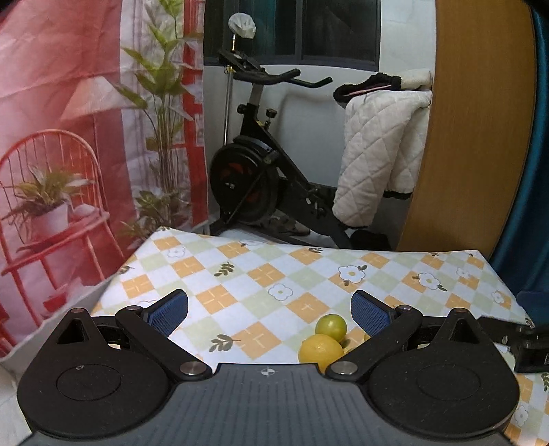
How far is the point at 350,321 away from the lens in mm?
394

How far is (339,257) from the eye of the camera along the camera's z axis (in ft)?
1.78

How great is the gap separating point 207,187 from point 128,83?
610 mm

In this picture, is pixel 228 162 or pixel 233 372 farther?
pixel 228 162

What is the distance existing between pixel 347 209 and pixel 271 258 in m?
0.46

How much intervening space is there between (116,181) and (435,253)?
1.01 metres

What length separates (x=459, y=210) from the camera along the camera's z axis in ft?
1.89

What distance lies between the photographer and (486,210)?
1.719ft

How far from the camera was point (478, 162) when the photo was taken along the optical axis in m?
0.49

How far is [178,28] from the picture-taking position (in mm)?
698

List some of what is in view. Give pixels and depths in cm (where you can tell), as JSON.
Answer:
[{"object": "smooth checked cloth", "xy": [275, 274], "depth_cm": 49.1}, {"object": "printed red backdrop", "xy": [62, 102]}, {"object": "quilted white blanket", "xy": [377, 157], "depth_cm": 75.6}, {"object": "tall wooden panel", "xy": [477, 119]}, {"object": "black exercise bike", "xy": [261, 178], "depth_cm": 127.0}]

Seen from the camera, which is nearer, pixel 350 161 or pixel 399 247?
pixel 399 247

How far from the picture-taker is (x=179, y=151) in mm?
966

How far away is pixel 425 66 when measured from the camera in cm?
82.5

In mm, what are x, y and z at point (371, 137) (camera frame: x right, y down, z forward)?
(334, -313, 756)

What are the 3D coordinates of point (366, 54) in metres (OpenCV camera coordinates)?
(0.518, -0.945, 1.051)

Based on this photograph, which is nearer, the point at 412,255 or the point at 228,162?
the point at 412,255

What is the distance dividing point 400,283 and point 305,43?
1.42m
